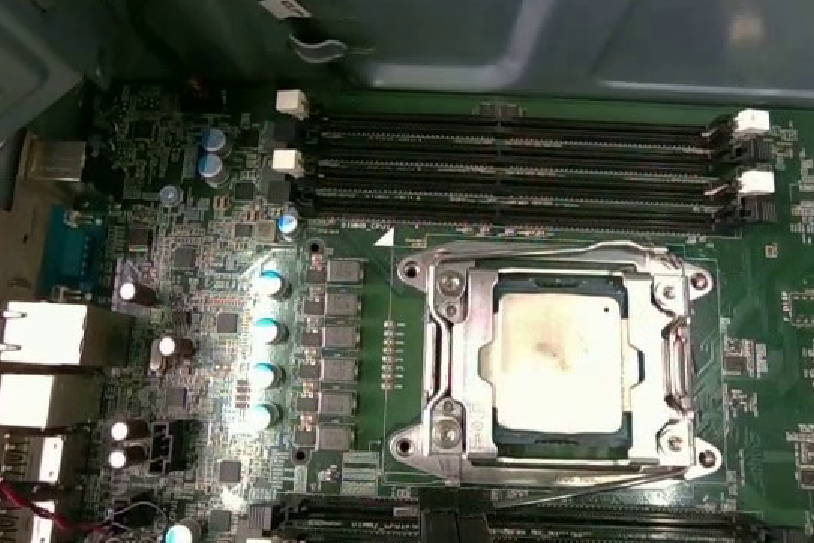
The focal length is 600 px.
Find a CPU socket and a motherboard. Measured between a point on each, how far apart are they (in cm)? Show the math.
CPU socket: at (556, 374), depth ≈ 18.1 cm
Motherboard: at (390, 296), depth ≈ 19.3 cm
Difference in the image plane ≈ 5.6 cm
Depth difference = 19.3 - 18.1 = 1.2 cm
Total distance = sqrt(difference in the image plane^2 + depth difference^2) = sqrt(5.6^2 + 1.2^2) = 5.7 cm
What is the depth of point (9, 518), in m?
0.166
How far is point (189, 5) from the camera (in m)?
0.165
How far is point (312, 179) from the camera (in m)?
0.191
